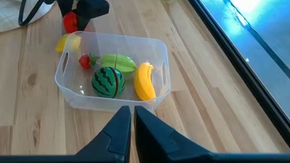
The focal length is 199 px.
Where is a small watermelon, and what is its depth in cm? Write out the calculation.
Position in the image: (107, 83)
Opposite edges: (92, 82), (124, 82)
Size in pixels = 124 - 92 = 32 px
Real size: about 6.5 cm
Distance from the camera = focal length * real size / size in pixels = 199 * 6.5 / 32 = 40.4 cm
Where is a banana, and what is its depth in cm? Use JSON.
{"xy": [144, 81], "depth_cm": 39.0}
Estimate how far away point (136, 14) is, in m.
0.601
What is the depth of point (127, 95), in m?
0.416
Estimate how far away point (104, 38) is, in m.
0.429
